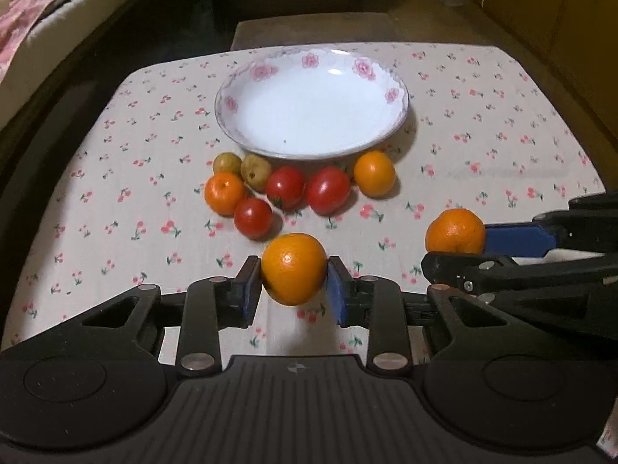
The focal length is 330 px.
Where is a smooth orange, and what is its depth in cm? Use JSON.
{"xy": [295, 267], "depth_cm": 13.6}
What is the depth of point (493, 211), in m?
0.237
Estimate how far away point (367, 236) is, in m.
0.235
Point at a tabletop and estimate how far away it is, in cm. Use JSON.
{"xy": [494, 105], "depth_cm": 32.0}
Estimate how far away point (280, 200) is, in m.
0.242
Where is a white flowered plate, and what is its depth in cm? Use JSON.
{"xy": [227, 100], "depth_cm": 31.0}
